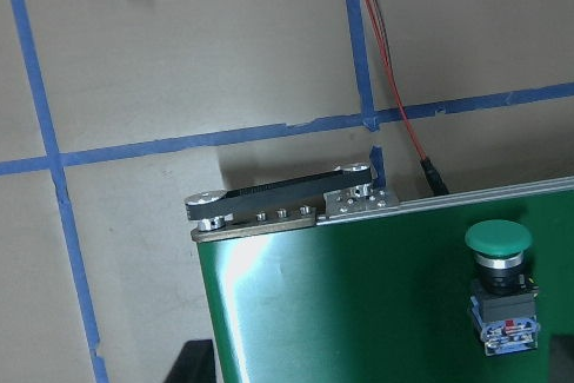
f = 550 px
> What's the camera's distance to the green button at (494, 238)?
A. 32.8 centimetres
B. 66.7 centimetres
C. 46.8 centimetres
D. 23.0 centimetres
A
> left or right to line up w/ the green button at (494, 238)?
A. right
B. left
A
